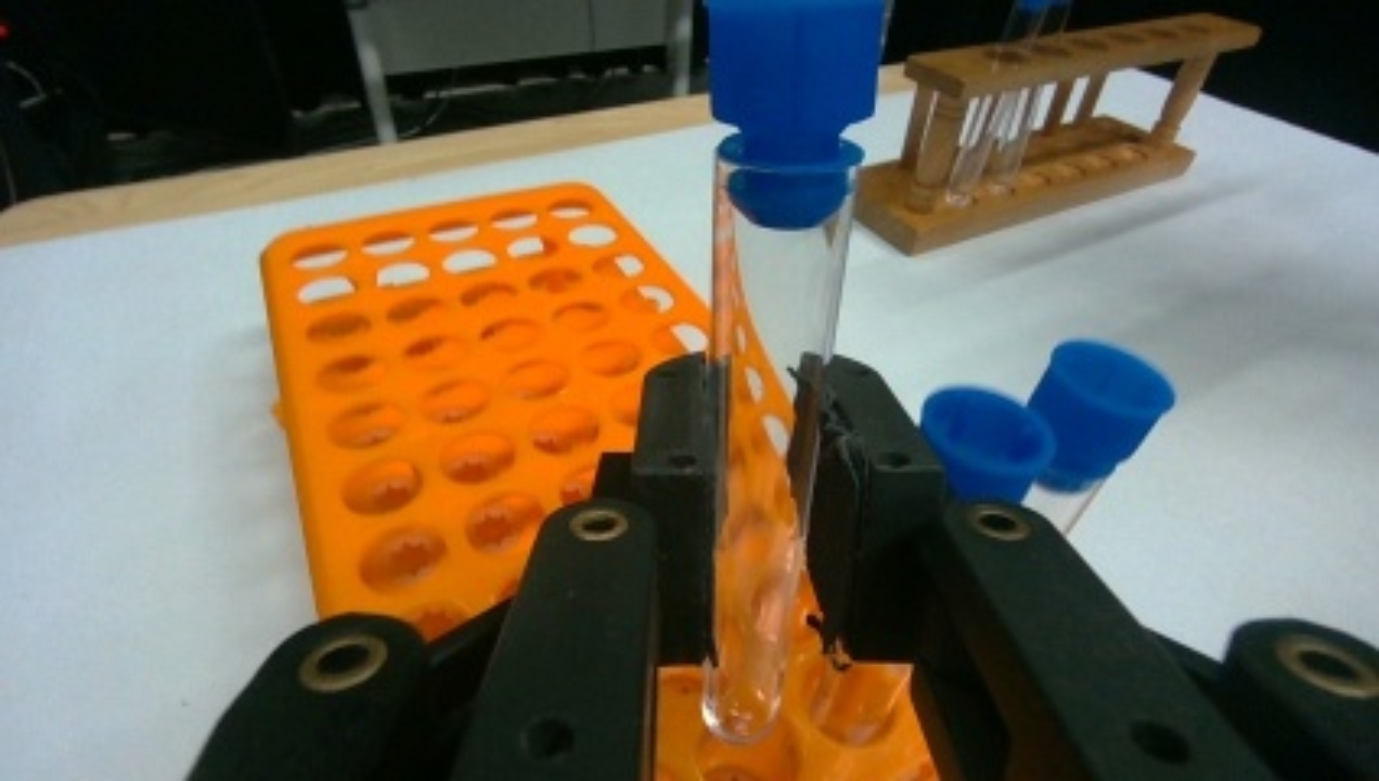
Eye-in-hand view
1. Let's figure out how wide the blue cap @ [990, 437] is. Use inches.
I'd estimate 0.5 inches.
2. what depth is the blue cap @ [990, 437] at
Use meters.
Looks like 0.078 meters.
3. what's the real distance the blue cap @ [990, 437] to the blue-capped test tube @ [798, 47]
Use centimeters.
I'd say 4.7 centimeters.
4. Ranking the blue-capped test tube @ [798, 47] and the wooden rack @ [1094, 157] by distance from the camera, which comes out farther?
I think the wooden rack.
